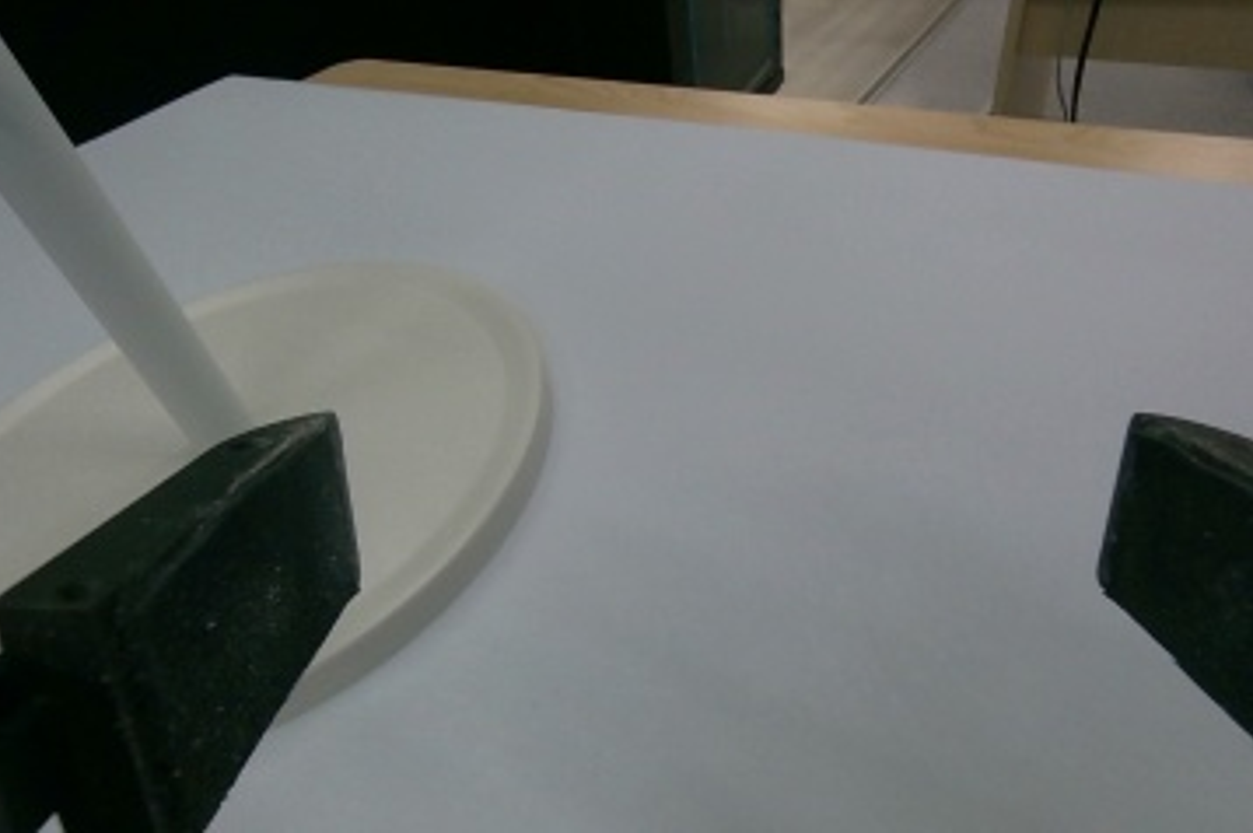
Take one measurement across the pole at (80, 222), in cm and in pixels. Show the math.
True size ≈ 1.9 cm
Edge pixels: (42, 248), (109, 203)
Size in pixels = √((109 − 42)² + (248 − 203)²) = 81 px
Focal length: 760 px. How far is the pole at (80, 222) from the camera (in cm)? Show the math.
Depth = focal length × true size / size in pixels = 760 × 1.9 / 81 = 17.8 cm
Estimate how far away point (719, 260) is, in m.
0.316
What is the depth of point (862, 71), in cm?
236.7
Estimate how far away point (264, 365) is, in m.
0.283
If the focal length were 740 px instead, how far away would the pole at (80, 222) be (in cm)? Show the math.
Depth = focal length × true size / size in pixels = 740 × 1.9 / 81 = 17.4 cm
